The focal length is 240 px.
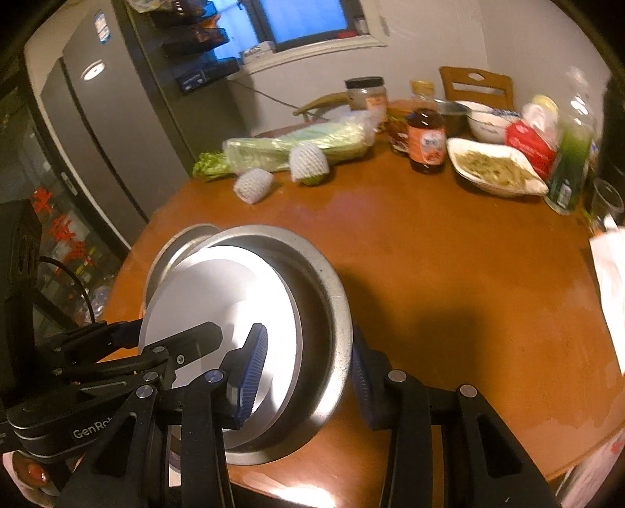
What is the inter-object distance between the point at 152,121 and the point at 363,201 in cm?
90.6

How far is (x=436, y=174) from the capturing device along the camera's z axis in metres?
0.33

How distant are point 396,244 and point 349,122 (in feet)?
0.77

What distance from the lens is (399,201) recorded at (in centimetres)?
30.6

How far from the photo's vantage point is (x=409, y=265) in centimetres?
23.6

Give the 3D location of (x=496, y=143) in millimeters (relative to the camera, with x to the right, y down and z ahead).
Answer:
(377, -247, 326)

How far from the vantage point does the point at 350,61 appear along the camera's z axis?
926 millimetres

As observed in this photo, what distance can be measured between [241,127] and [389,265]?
1.40 meters

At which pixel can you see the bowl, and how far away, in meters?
(332, 297), 0.115 meters

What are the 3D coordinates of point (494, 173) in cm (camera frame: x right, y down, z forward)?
(28.4, -14.3, 26.7)

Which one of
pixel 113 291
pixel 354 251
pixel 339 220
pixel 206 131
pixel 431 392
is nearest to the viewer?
pixel 431 392

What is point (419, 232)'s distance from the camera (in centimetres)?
26.0

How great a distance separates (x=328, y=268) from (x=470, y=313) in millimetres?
155

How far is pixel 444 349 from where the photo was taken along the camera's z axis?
0.558ft

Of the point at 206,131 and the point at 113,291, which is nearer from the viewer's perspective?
the point at 113,291

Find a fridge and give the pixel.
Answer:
(98, 117)

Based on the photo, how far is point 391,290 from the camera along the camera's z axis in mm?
222

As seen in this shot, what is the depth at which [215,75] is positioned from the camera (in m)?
0.74
